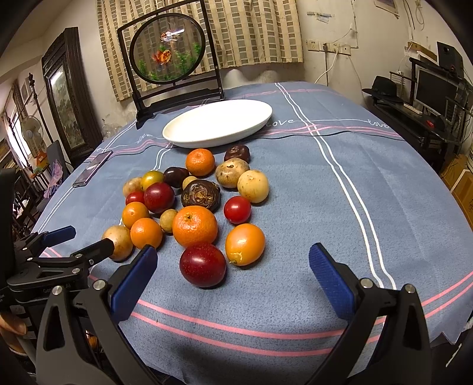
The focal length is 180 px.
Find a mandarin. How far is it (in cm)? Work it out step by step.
Position in the image: (194, 226)
Opposite edges: (172, 229), (217, 222)
Apparent span = √((217 - 172)² + (229 - 222)²) = 46 px
True span ≈ 4.4 cm
Depth = focal length · true span / apparent span = 180 · 4.4 / 46 = 17.2 cm
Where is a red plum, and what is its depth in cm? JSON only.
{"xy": [203, 264], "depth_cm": 13.0}
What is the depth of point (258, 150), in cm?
29.9
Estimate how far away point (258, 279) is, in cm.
14.2
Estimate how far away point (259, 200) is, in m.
0.203
